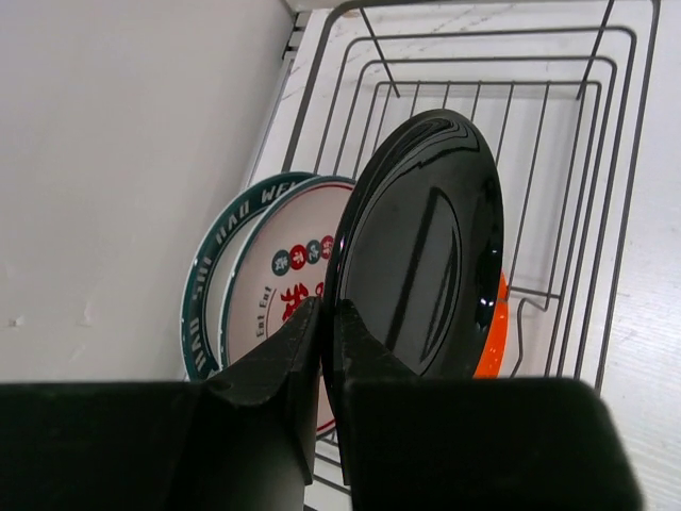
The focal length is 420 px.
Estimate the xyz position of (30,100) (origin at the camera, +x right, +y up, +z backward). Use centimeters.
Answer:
(-24.6, 12.6, -32.3)

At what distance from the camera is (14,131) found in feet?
1.05

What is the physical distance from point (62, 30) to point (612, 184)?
1.531 ft

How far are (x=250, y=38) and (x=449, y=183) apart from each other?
0.43 meters

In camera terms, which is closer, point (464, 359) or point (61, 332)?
point (464, 359)

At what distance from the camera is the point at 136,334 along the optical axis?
46.4 cm

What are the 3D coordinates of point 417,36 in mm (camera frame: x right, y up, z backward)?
(76, 232, -427)

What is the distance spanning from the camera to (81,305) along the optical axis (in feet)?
1.31

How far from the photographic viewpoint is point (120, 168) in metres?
0.40

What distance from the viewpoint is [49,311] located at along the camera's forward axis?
37.4cm

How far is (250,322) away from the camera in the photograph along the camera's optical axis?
0.27 metres

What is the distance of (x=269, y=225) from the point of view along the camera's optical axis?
0.844 feet

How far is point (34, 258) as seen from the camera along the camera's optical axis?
35.2 cm

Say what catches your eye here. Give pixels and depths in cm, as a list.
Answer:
- white plate [282,238]: 28.1 cm
- black plate [426,266]: 19.1 cm

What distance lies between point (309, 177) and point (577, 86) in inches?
10.63

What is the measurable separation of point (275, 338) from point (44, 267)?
355 millimetres

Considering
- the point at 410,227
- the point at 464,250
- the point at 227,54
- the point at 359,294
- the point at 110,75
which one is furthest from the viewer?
the point at 227,54
